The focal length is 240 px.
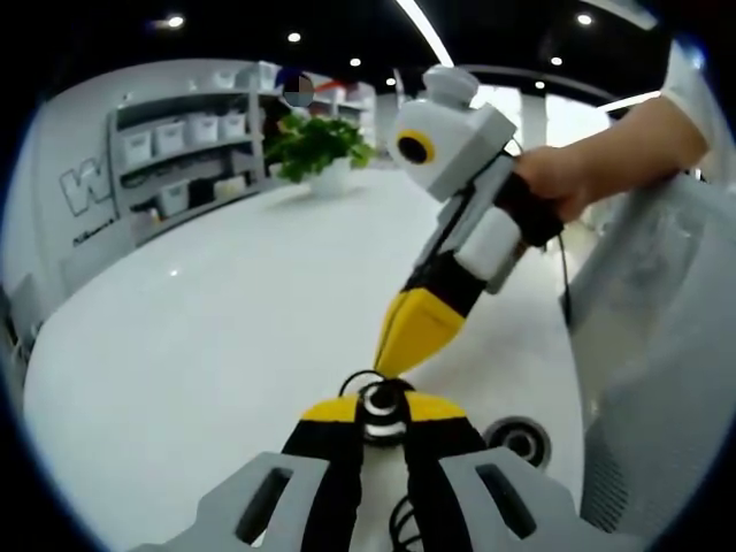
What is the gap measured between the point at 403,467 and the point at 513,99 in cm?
554.2

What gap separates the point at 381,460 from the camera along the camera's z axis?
10.9 cm

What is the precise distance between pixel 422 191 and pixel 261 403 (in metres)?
0.768

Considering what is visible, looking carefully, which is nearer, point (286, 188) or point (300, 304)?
point (300, 304)

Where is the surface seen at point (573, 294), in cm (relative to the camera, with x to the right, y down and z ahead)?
(21.8, 1.3, 20.7)

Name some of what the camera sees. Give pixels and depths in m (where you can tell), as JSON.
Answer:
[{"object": "thin black rubber ring", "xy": [358, 381]}, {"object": "wheel", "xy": [385, 415], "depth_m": 0.114}]

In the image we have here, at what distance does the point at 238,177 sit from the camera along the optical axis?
211.2 centimetres

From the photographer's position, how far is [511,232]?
0.098 meters

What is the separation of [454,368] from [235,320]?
0.697ft

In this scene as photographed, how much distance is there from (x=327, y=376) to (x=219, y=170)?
2912 millimetres

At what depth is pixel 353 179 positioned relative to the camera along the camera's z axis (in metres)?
1.147

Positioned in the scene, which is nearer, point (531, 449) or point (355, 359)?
point (531, 449)

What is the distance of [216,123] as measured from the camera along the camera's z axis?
4.829 feet

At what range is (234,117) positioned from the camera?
160.2 centimetres

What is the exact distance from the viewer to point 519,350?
168 mm

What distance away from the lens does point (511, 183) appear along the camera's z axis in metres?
0.105

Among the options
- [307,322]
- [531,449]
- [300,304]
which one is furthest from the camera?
[300,304]

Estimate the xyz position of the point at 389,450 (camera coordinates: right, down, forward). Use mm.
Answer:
(8, 93, 114)
